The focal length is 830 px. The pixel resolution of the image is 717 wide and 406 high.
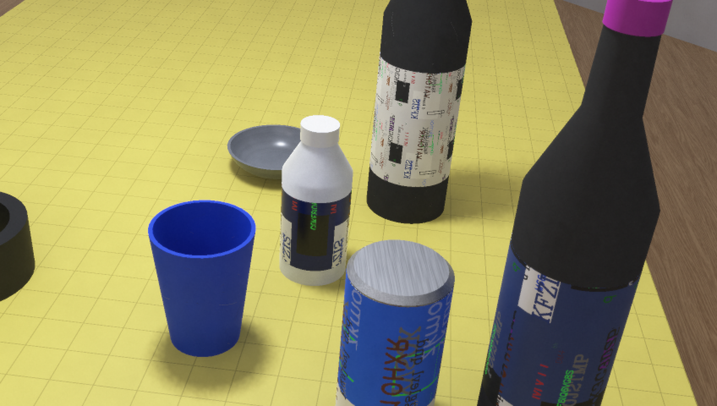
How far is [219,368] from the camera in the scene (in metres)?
0.589

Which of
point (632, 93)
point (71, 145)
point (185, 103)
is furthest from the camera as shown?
point (185, 103)

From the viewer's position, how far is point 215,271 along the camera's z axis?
1.803 ft

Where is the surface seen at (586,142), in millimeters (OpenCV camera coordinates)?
(118, -31, 428)

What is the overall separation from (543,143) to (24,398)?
24.12 inches

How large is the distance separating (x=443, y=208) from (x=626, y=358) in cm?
23.2

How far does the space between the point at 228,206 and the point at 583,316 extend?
0.870ft

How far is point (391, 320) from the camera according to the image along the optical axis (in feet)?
1.579

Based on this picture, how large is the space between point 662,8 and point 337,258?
1.157 feet

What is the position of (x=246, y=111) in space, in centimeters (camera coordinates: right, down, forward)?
(-12.9, -10.5, 95.2)

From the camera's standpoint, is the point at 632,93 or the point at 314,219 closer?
the point at 632,93

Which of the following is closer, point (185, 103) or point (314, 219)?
point (314, 219)

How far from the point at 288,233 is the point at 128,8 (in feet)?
2.291

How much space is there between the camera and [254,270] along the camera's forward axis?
692mm

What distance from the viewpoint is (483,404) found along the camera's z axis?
0.535 meters

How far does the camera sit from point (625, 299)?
462 millimetres

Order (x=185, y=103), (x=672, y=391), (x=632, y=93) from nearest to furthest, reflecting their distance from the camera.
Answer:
1. (x=632, y=93)
2. (x=672, y=391)
3. (x=185, y=103)

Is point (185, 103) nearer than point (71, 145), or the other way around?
point (71, 145)

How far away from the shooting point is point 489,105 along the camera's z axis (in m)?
1.018

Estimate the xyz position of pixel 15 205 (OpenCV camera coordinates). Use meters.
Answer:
(-0.273, 0.002, 0.661)

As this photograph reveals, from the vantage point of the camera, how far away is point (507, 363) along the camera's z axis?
499mm

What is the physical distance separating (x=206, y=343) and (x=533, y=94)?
62.1 centimetres

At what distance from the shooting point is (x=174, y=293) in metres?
0.563
